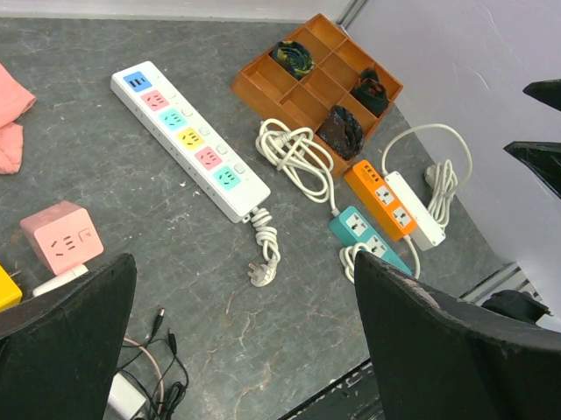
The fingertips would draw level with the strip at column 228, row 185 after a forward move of 0.312 meters.
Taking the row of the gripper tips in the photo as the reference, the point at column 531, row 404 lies below it.
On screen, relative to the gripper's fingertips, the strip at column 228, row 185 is higher.
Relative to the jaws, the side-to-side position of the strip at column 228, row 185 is 0.025 meters to the left.
